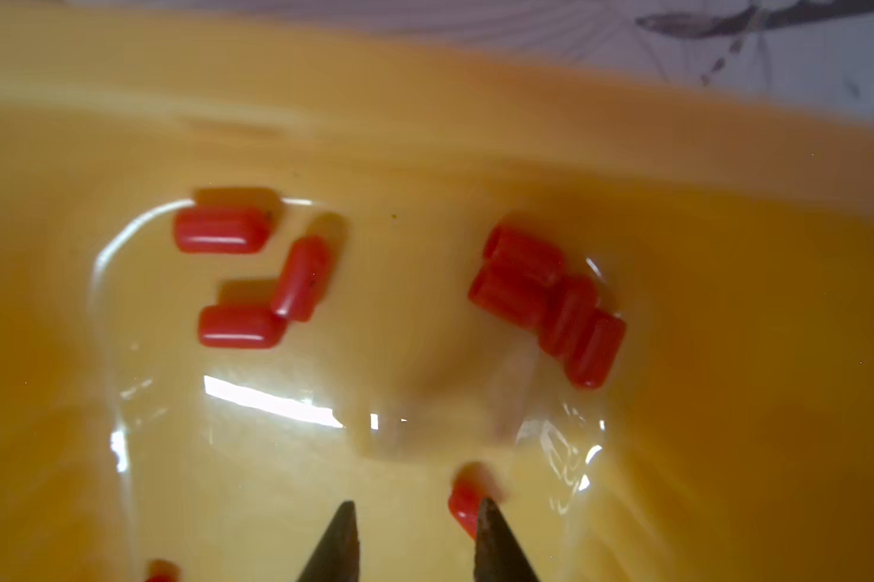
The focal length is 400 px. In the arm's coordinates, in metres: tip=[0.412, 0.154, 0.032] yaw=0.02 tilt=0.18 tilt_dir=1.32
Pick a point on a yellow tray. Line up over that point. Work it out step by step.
Yellow tray: pixel (34, 520)
Spot straight below the gripper: (414, 471)
Gap right in the image ≈ -0.087 m
Gap up in the image ≈ 0.004 m
Image right, in the arm's axes = (cos(yaw), sin(yaw)) = (cos(0.02), sin(0.02)) = (1.000, 0.020)
Image up, in the arm's axes = (-sin(yaw), cos(yaw)) = (-0.020, 1.000)
Move = gap right × image right + gap up × image up = -0.087 × (1.000, 0.020) + 0.004 × (-0.020, 1.000) = (-0.087, 0.002) m
Goal = tip + move = (0.412, 0.154) + (-0.087, 0.002) = (0.325, 0.156) m
Length of the move = √((-0.087)² + 0.002²) = 0.087 m
Lined up to begin with (within 0.02 m)? 0.087 ≥ 0.02, so no
